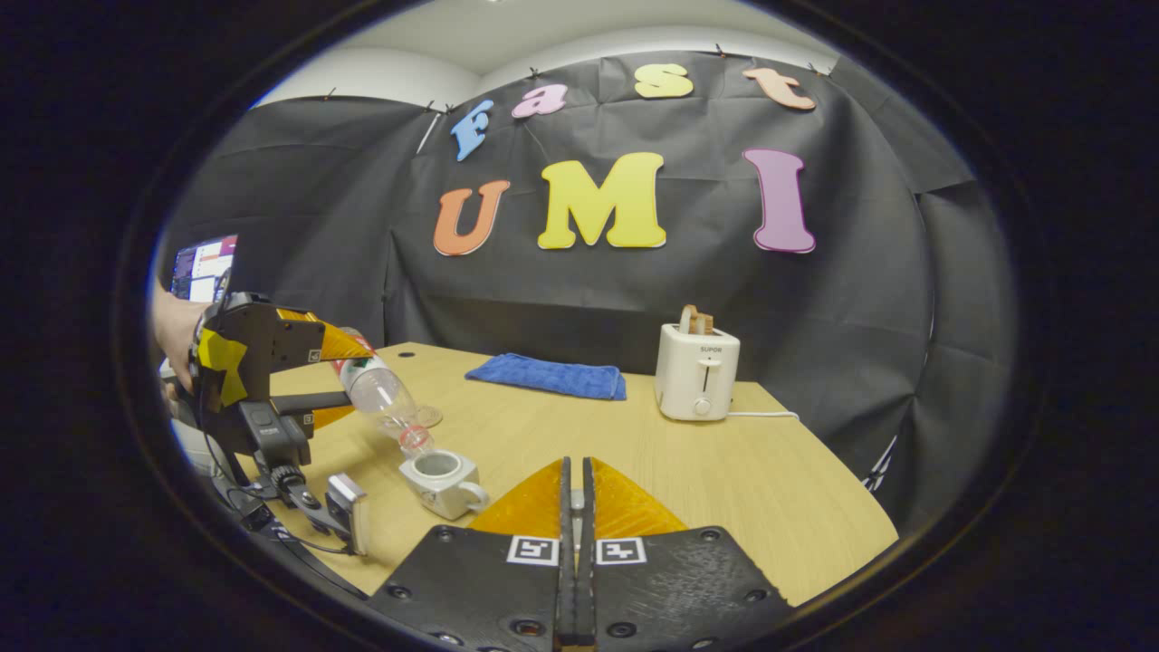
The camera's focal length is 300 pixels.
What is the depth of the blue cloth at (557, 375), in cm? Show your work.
Physical size ~ 35.8 cm
Endpoints: (479, 366), (625, 384)
Apparent size = sqrt((625 - 479)**2 + (384 - 366)**2) = 147 px
Distance = focal length * physical size / apparent size = 300 * 35.8 / 147 = 73.1 cm
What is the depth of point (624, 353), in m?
0.78
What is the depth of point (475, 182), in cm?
91.8
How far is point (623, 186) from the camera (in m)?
0.67
